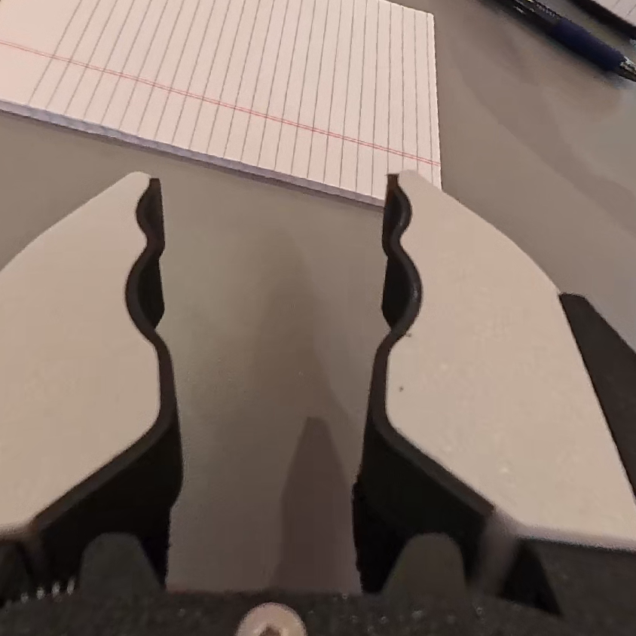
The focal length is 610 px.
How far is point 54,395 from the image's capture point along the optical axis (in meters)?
0.076

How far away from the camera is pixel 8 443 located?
0.230 ft

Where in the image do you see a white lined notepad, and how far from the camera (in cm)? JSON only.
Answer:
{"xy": [183, 47], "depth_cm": 23.3}

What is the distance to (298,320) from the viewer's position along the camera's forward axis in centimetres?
20.1

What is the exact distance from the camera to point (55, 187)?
19.2 cm
